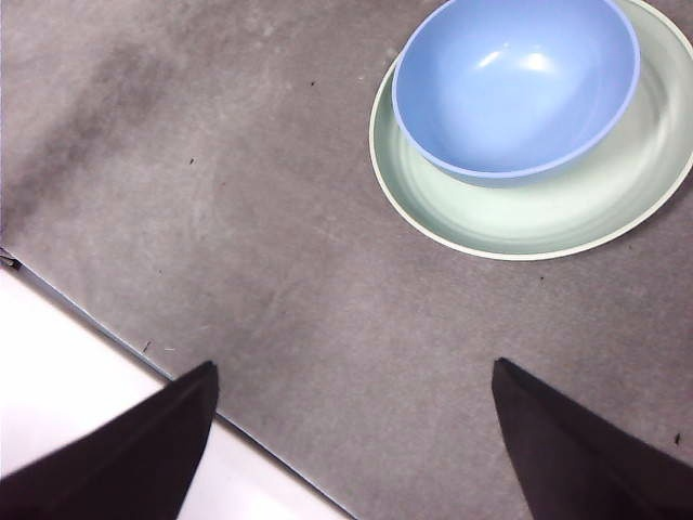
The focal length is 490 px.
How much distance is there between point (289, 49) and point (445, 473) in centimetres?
35.0

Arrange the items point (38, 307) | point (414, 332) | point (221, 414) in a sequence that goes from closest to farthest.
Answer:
point (414, 332), point (221, 414), point (38, 307)

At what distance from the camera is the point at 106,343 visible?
385 mm

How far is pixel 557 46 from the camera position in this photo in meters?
0.336

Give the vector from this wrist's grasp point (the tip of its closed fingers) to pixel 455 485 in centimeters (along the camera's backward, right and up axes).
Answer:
(-15.5, 5.6, -9.9)

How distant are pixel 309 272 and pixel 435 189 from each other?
10.7 centimetres

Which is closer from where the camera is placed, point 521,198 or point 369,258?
point 521,198

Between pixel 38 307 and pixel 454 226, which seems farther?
pixel 38 307

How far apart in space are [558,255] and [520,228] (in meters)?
0.034

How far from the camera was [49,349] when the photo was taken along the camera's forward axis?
1.316ft

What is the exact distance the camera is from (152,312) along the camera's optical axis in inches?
15.04

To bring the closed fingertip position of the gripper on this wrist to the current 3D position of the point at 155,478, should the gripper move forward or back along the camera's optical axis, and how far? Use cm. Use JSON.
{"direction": "back", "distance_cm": 3.2}

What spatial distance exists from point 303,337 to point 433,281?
0.097m

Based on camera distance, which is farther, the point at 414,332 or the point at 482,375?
the point at 414,332

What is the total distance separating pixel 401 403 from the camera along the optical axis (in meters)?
0.301

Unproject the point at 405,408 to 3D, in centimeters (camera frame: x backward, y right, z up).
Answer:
(-29.9, 3.1, -9.2)

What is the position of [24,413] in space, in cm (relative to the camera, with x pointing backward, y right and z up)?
(-38.9, -26.3, -12.3)

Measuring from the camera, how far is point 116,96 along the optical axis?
47.3cm

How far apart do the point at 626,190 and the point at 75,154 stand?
46.6 cm

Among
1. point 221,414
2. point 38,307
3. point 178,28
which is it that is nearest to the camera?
point 221,414

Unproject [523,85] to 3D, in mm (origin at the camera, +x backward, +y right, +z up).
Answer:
(-342, 117, 121)

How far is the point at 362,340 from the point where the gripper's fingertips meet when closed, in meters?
0.200

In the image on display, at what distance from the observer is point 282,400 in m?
0.326

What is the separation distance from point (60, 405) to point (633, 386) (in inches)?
15.69

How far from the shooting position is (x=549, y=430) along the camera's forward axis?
0.092 m

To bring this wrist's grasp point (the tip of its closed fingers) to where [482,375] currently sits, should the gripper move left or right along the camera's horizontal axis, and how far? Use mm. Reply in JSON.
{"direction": "right", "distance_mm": 75}

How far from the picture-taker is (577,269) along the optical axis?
0.292 meters
